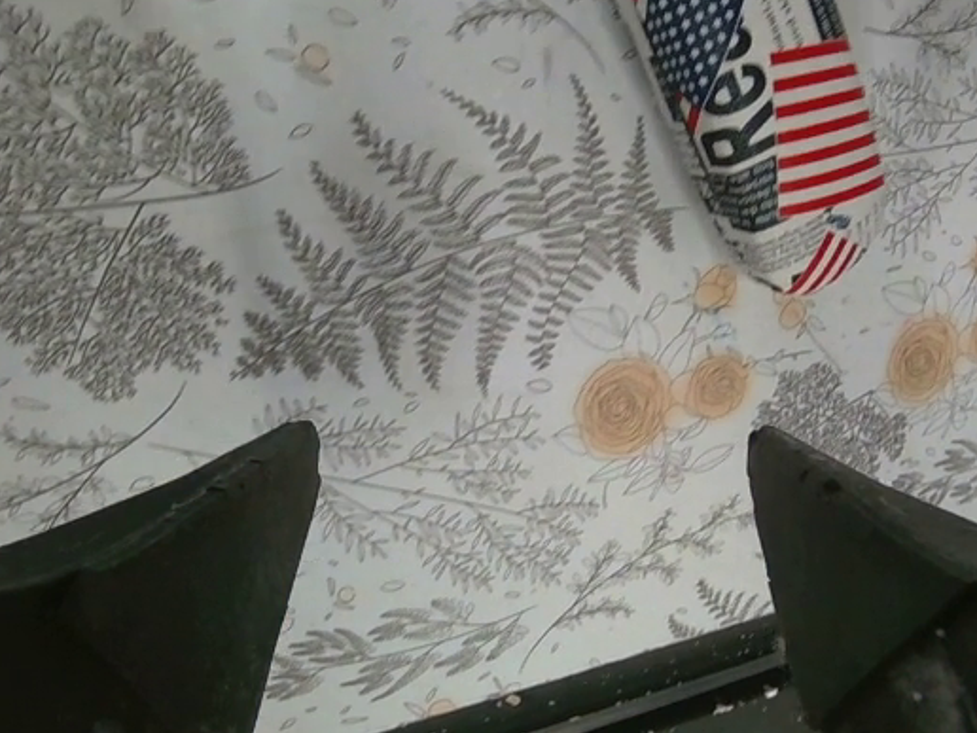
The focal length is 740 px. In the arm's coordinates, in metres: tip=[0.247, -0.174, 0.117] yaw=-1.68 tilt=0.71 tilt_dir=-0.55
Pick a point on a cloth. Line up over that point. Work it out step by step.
Cloth: at (370, 194)
Spot straight below the gripper: (422, 329)
Error right in the image ≈ -0.016 m
Error up in the image ≈ 0.044 m
Image right, in the arm's axes = (cos(yaw), sin(yaw)) = (cos(-1.68), sin(-1.68)) = (-0.109, -0.994)
Image up, in the arm's axes = (-sin(yaw), cos(yaw)) = (0.994, -0.109)
Move = error right * image right + error up * image up = -0.016 * (-0.109, -0.994) + 0.044 * (0.994, -0.109) = (0.045, 0.011) m
New position = tip + move = (0.247, -0.174) + (0.045, 0.011) = (0.292, -0.163) m
Distance to move = sqrt(0.045^2 + 0.011^2) = 0.046 m
Lined up before moving (within 0.02 m)? 0.046 >= 0.02, so no
